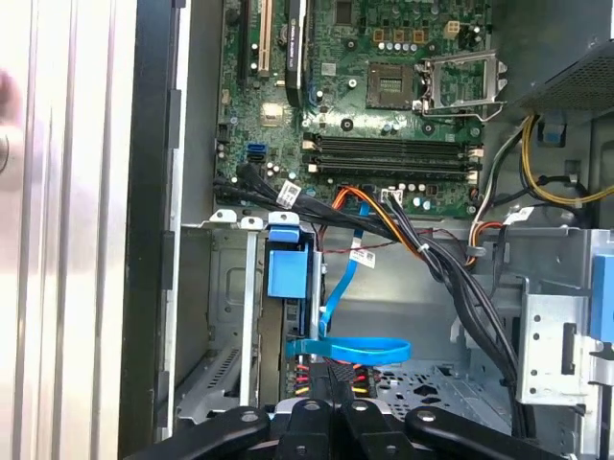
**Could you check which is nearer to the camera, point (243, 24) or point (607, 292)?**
point (607, 292)

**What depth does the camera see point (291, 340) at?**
about 8 inches

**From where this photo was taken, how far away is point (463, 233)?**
about 14 inches

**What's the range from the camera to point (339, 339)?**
about 9 inches

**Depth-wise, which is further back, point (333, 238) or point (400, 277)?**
point (400, 277)

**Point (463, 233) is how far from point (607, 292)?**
about 6 inches

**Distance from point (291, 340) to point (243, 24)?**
about 12 inches

